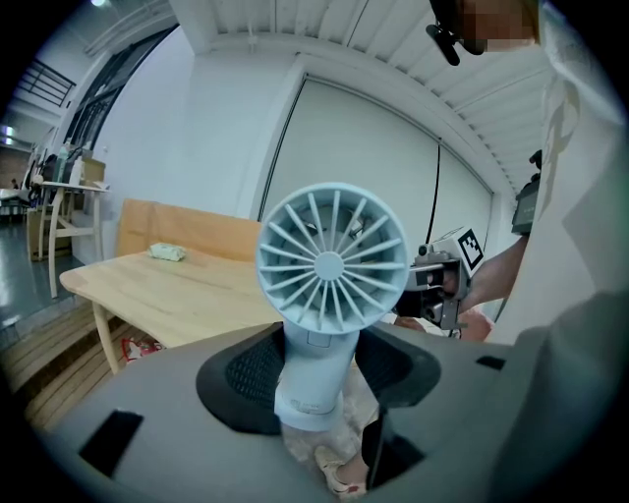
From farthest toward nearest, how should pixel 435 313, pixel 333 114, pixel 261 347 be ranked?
1. pixel 333 114
2. pixel 435 313
3. pixel 261 347

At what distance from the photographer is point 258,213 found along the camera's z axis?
116.0 centimetres

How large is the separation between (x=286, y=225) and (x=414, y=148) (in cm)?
200.0

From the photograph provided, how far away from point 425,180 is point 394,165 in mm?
440

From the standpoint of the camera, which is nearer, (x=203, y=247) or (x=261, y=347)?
(x=261, y=347)

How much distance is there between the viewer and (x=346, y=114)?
1132 millimetres

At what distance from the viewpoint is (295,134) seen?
1106 mm

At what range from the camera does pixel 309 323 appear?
0.204ft

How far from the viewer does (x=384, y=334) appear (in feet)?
0.218

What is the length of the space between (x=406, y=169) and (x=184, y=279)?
6.358 ft

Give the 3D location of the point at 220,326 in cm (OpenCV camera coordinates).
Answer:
(-24.0, 19.0, 31.1)

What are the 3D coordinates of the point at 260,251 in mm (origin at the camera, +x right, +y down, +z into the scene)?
(-25, 0, 64)

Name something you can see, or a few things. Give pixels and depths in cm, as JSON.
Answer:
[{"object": "small pale-blue hand fan", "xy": [332, 260], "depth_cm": 6.2}]

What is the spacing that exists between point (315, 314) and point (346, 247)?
0.034 metres

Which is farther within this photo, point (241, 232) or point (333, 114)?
point (333, 114)

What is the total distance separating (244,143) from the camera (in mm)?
854

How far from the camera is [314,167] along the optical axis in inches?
46.36

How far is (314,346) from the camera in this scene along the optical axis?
73 millimetres
